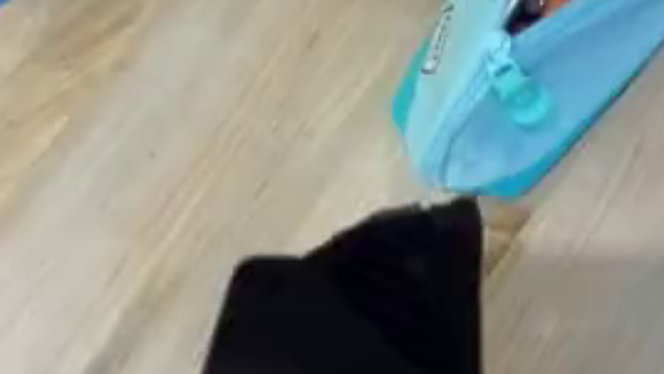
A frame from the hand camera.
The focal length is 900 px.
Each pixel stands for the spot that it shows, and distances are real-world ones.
* **distance point (x=266, y=33) to point (x=139, y=219):** 4.5 inches
* **point (x=588, y=343)-point (x=63, y=315) closer to camera:** point (x=588, y=343)
* **point (x=231, y=1) depth estimate:** 19.3 inches
